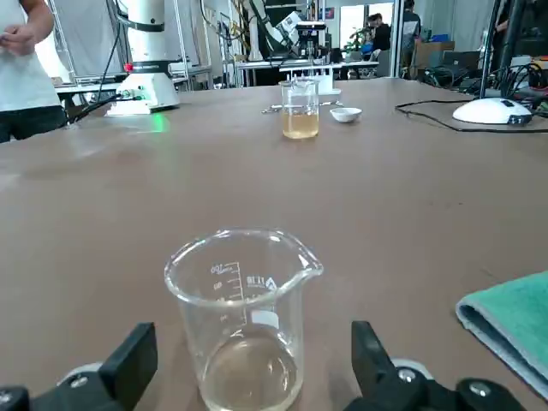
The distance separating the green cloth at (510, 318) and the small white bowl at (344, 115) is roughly 59.0 cm.
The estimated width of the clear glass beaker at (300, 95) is 6.7 cm.
